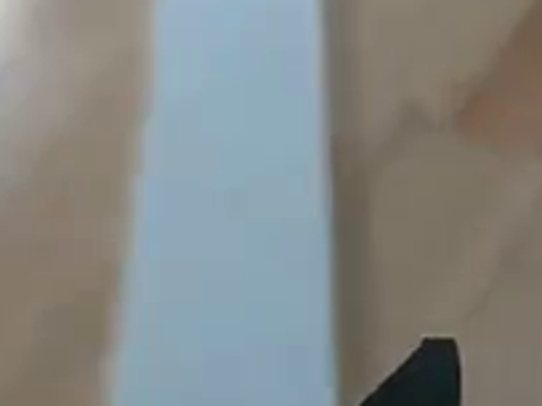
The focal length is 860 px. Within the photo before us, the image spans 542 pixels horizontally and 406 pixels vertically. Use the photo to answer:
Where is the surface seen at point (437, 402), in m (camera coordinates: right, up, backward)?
(0.017, -0.020, -0.083)

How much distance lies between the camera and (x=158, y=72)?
28.6cm

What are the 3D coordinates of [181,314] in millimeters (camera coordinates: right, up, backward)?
(-22, -30, -234)

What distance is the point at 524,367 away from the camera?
204 millimetres

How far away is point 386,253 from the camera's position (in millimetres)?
230

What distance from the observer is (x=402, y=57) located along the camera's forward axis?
10.56 inches

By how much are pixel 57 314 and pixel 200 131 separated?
2.67 inches

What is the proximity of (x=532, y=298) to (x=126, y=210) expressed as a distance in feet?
0.386

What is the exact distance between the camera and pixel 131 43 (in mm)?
296

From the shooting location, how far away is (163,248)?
24.7cm

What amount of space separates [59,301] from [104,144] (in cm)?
5.3

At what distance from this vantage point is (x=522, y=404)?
0.652 ft

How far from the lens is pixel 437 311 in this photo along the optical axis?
0.218 meters

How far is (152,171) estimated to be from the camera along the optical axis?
26.3 centimetres

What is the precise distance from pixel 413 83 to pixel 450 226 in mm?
53

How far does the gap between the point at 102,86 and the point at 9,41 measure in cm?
4.3

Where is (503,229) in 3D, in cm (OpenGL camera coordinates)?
(6.3, -0.7, -22.6)
